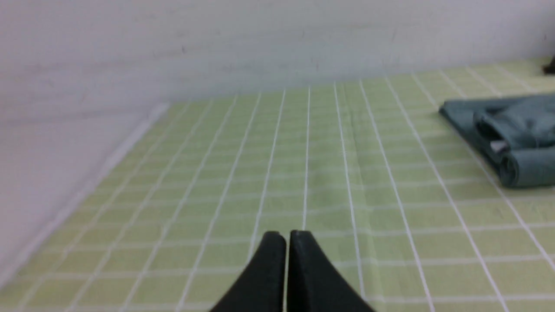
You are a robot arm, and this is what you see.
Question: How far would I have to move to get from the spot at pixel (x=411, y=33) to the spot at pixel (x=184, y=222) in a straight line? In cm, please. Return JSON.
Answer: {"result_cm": 54.0}

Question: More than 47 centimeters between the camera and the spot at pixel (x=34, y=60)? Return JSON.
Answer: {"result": true}

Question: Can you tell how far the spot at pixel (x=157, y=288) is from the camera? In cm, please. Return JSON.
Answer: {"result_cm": 32.8}

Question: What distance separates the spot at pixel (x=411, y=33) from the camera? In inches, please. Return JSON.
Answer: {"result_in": 27.9}

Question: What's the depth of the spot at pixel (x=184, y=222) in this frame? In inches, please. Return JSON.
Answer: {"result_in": 16.0}

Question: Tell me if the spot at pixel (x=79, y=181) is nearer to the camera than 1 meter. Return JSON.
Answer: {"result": true}

